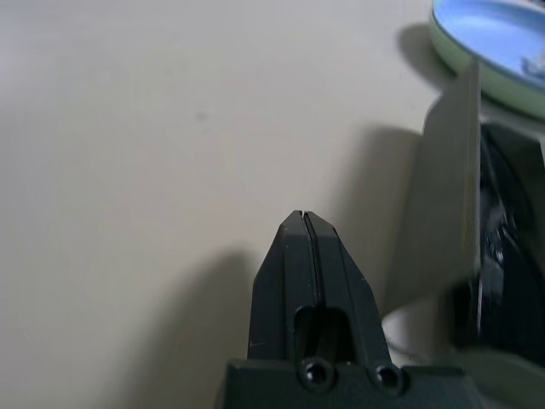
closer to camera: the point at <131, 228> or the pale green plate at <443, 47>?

The point at <131, 228>

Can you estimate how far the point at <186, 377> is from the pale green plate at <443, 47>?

About 0.304 m

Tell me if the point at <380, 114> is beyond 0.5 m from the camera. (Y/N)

N

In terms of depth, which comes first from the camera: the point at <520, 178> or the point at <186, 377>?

The point at <186, 377>

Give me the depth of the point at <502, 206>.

About 0.144 m

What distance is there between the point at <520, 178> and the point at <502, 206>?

About 0.028 m

